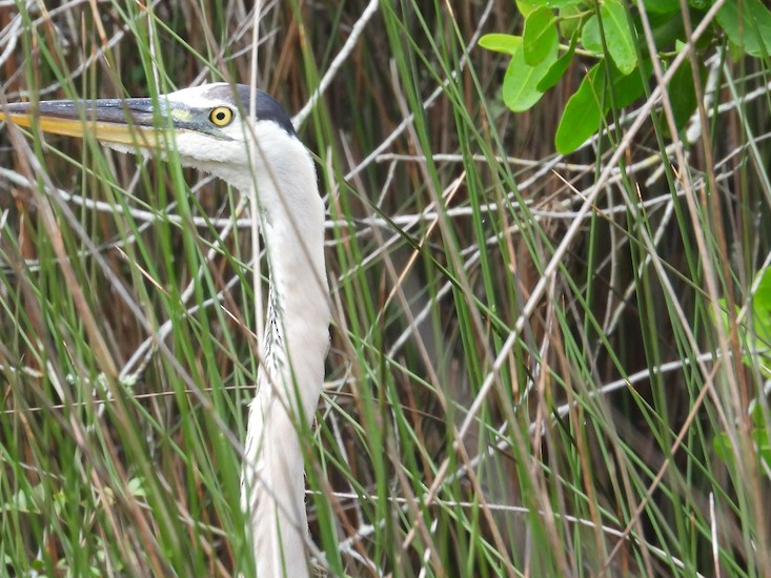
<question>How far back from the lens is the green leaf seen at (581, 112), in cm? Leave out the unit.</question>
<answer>130.9</answer>
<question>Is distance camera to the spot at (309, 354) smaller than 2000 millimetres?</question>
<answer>Yes.</answer>
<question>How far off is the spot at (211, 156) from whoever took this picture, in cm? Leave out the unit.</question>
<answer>129.2</answer>
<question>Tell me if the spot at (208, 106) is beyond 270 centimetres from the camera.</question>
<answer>No.</answer>
